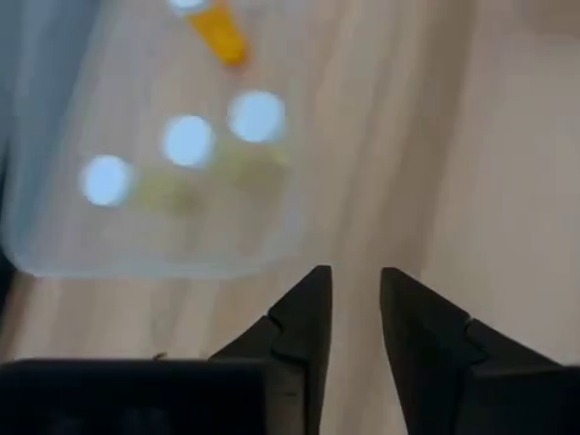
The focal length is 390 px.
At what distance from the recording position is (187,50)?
265mm

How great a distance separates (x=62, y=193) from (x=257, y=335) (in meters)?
0.260

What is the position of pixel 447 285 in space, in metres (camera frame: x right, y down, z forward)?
(0.088, 0.038, 0.210)

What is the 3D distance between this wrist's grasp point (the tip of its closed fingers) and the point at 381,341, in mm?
124

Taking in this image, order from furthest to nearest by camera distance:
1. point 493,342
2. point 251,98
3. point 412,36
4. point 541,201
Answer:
1. point 412,36
2. point 541,201
3. point 251,98
4. point 493,342

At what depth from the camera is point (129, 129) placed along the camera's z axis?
270 millimetres

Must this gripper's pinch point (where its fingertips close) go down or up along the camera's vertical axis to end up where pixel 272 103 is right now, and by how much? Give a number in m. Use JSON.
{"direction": "up", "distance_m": 0.071}

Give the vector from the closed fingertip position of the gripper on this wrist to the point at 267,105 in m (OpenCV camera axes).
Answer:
(-0.030, -0.070, 0.071)

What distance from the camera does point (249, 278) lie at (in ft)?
0.787

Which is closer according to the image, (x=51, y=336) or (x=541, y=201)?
(x=541, y=201)

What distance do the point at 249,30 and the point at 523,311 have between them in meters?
0.235

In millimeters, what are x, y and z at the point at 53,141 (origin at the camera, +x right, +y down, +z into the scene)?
(-162, -52, 284)

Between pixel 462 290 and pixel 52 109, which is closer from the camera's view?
pixel 462 290

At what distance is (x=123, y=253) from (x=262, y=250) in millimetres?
94

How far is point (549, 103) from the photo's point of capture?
0.673ft

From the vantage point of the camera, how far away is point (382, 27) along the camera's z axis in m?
0.234

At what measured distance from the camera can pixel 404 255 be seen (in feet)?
0.715

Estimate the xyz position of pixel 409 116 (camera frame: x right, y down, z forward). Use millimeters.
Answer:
(70, -59, 225)

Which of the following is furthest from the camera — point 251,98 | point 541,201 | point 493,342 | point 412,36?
point 412,36

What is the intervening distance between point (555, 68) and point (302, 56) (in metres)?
0.147

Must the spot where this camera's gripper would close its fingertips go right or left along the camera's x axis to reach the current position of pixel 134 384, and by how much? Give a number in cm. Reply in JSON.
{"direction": "left", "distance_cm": 3.4}

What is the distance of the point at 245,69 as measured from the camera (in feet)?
0.831

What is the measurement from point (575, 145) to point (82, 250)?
0.308 metres

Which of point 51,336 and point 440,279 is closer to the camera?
point 440,279

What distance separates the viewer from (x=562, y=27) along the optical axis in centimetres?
20.7

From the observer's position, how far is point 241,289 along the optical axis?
241mm

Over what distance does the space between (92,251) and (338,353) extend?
0.173 m
